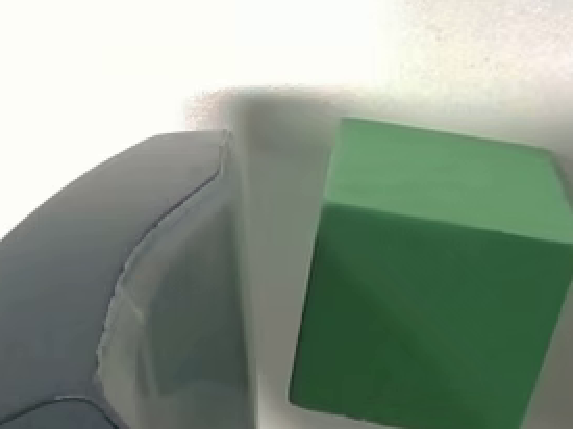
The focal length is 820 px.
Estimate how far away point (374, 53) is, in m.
0.151
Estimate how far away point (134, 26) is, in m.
0.157
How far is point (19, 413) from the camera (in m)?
0.075
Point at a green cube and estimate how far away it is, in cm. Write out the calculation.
Location: (446, 244)
Opposite edges: (314, 258), (562, 306)
Size in the image = sqrt((562 - 314)^2 + (306 - 258)^2) = 253 px
Real size ≈ 3.6 cm
Depth = focal length * real size / size in the image = 820 * 3.6 / 253 = 11.7 cm
